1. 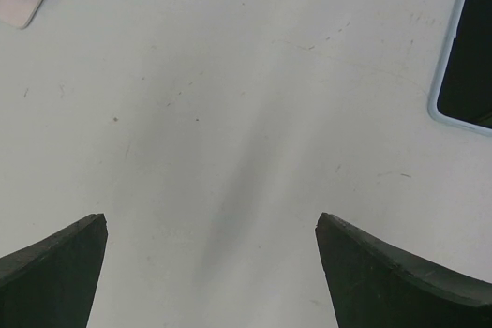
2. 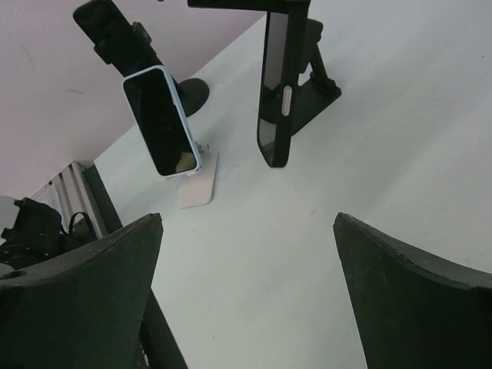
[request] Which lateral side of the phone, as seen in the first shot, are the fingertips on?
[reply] Left.
